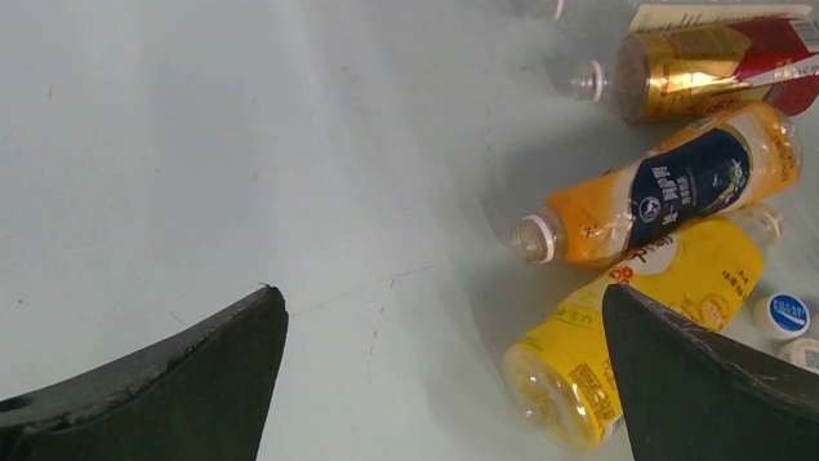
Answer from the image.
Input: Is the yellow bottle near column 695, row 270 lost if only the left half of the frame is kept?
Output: yes
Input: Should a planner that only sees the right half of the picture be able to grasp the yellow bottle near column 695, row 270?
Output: yes
